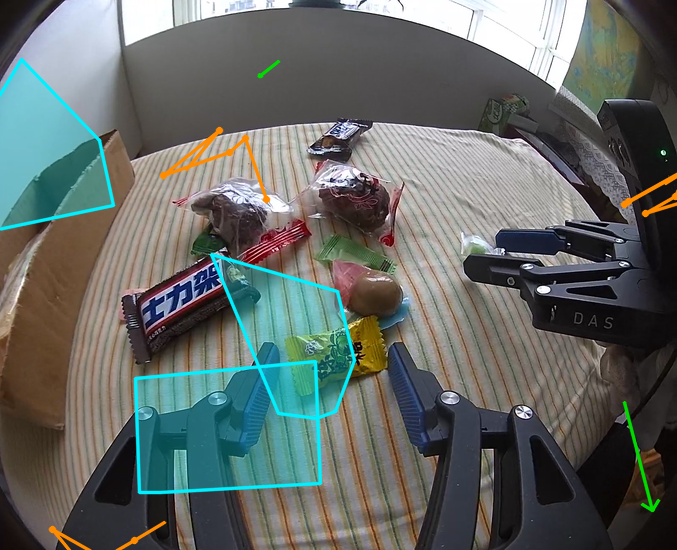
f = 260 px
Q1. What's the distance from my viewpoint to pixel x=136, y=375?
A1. 4.1 inches

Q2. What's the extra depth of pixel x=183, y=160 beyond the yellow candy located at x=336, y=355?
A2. 4.0 inches

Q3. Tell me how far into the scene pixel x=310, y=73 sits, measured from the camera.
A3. 20.2 inches

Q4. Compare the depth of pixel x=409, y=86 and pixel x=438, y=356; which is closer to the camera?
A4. pixel x=438, y=356

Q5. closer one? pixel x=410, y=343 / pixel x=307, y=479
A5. pixel x=307, y=479

